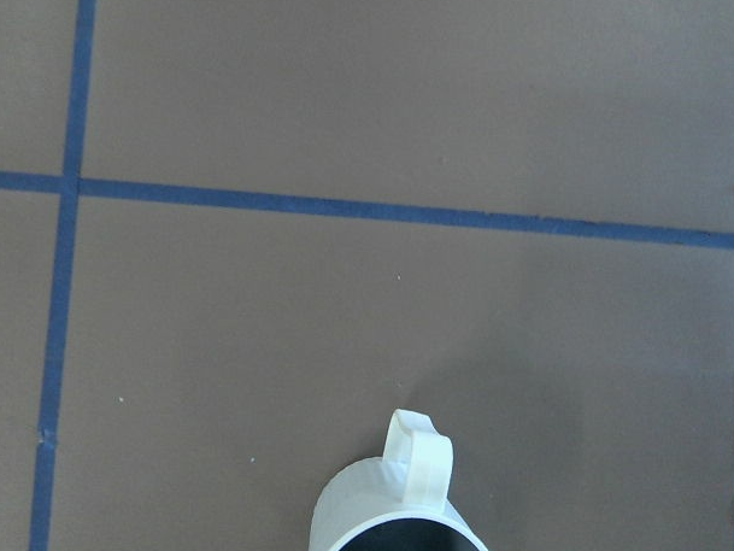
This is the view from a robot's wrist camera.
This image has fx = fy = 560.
### Depth reading at the point at (495, 134)? Answer in a sentence.
The camera is separated from the point at (495, 134) by 33.2 centimetres.

### what's the real distance the point at (491, 75) to the point at (524, 414)
Answer in a sentence.
The point at (491, 75) and the point at (524, 414) are 20.1 centimetres apart.

### Camera distance of the point at (516, 440)? Answer in a sentence.
The estimated depth of the point at (516, 440) from the camera is 32.3 centimetres.

